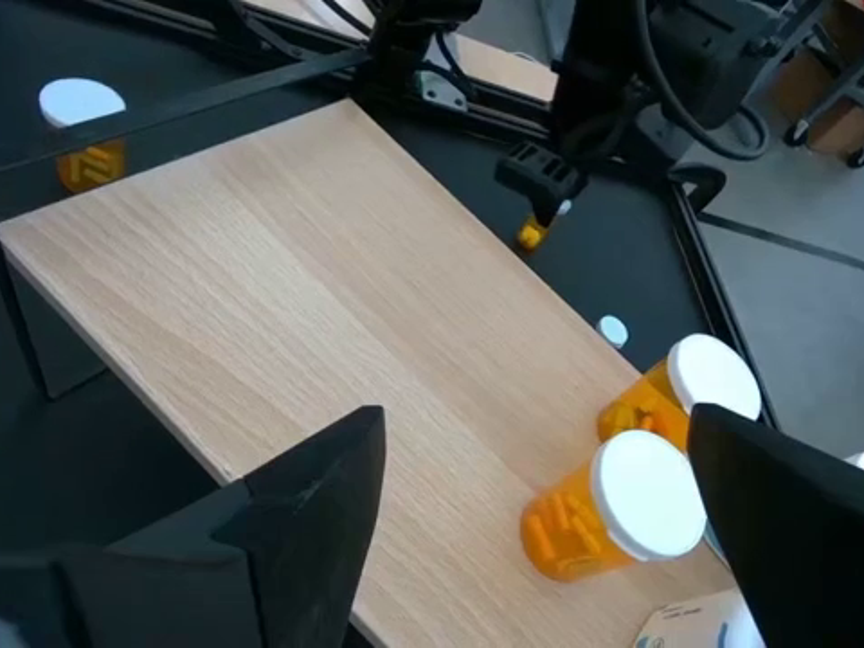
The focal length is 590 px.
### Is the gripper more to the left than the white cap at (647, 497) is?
yep

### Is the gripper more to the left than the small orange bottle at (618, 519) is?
yep

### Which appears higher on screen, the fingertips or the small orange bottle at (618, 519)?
The fingertips are higher in the image.

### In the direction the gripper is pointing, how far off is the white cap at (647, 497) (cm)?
That'd be 7.1 cm.

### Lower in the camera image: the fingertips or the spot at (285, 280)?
In the camera image, the fingertips appear lower than the spot at (285, 280).

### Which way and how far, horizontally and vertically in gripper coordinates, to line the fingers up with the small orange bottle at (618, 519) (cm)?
It's 3.5 cm to the right and 7.0 cm down.

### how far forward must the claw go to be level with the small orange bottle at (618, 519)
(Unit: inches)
Roughly 2.4 in.

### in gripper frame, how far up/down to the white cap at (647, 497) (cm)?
The up/down move of the end effector in its own frame that lines it up with the white cap at (647, 497) is 6.9 cm down.

